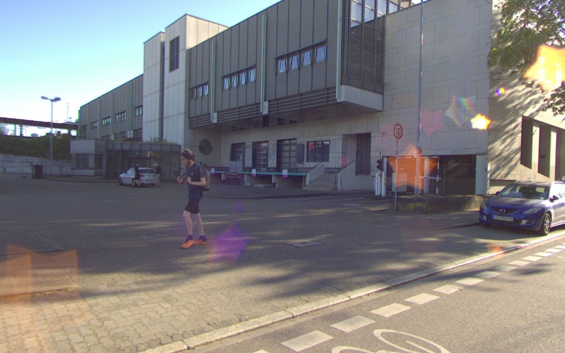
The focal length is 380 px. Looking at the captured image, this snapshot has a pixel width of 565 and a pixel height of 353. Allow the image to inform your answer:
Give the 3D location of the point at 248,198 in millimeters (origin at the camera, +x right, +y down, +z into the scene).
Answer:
(-1593, 1016, 18044)

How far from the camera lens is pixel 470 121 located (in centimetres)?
2085

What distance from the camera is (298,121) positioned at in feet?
105

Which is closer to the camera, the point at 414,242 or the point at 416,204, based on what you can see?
the point at 414,242

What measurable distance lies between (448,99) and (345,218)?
14.1 m

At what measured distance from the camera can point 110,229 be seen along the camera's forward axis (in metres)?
8.70

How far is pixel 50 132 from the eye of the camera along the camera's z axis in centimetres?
7027

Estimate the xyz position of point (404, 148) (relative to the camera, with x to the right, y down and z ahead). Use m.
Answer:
(7.76, -1.73, 24.07)

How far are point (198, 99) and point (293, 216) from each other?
1130 inches

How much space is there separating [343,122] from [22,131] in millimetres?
74778

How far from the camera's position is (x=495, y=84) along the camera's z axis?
66.8ft

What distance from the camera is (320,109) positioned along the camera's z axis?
29924mm

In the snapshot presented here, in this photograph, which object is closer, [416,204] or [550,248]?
[550,248]

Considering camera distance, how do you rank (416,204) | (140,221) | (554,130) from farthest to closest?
1. (554,130)
2. (416,204)
3. (140,221)

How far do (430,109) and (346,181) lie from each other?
653 centimetres

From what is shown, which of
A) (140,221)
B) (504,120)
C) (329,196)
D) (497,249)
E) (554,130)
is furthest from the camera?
(554,130)

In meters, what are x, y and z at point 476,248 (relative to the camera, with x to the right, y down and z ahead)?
(4.18, 1.50, 8.12)

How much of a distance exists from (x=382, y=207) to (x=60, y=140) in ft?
232

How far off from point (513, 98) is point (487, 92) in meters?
3.04

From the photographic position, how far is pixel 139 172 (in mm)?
28482

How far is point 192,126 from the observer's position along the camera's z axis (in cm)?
3980

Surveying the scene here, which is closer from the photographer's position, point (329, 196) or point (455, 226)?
point (455, 226)

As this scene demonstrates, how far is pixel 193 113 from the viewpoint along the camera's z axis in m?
38.6
